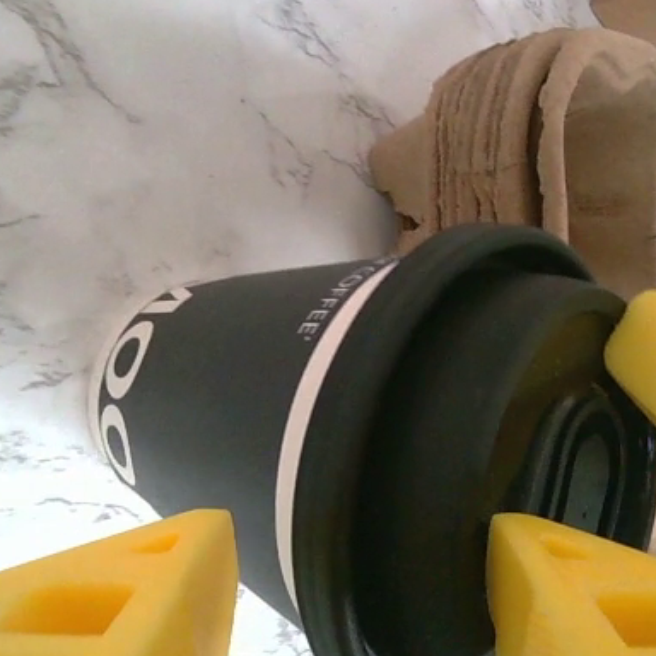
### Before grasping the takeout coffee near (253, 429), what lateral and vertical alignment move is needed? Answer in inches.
Left: 0.7 inches and up: 0.3 inches.

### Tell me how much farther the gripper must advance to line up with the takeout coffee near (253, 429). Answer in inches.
0.7 inches.

